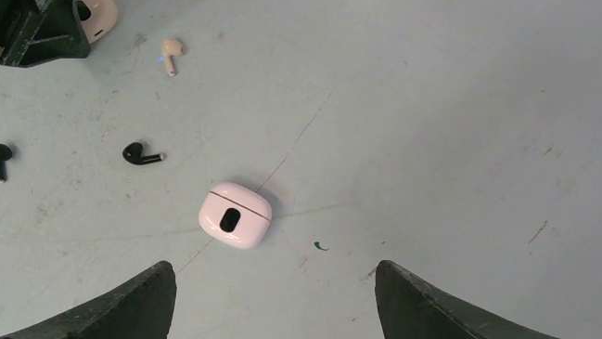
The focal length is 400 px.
**Question:** how wide would u say the charging case at <235, 217> is
Use cm.
**Answer:** Around 5.2 cm across.

